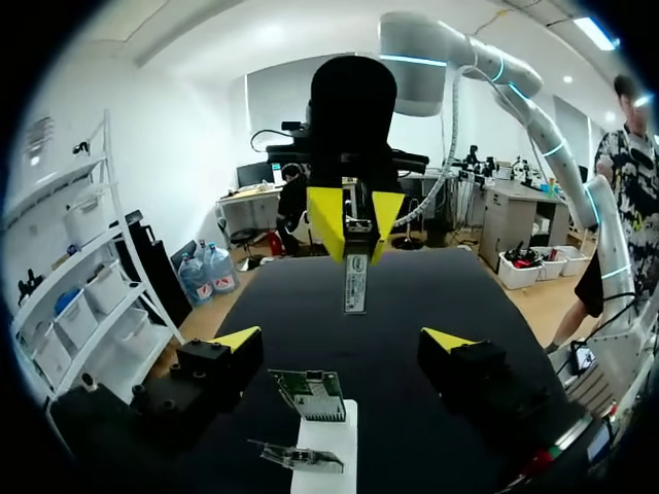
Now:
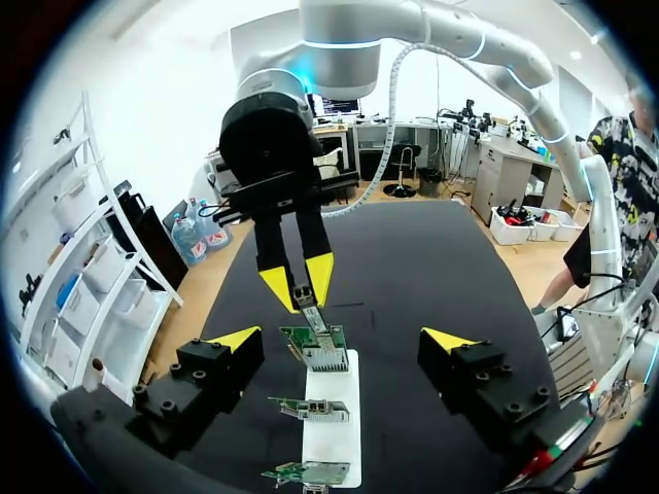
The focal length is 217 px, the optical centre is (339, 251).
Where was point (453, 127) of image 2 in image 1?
[458, 175]
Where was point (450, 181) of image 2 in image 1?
[457, 231]
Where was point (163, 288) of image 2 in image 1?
[164, 323]
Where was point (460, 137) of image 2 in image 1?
[466, 185]
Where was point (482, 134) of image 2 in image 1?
[487, 179]
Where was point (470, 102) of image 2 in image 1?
[473, 148]
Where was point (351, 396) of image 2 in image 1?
[347, 443]
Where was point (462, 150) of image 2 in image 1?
[468, 199]
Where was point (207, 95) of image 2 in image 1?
[222, 138]
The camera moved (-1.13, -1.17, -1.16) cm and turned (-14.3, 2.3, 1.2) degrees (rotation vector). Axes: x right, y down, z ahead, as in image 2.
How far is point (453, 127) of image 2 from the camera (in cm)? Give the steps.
In image 1: (458, 175)
Lens distortion: too large to triangulate
Depth by eye: about 190.9 cm
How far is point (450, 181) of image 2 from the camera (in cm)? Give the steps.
In image 1: (457, 231)
Lens distortion: too large to triangulate
Depth by eye: about 247.5 cm
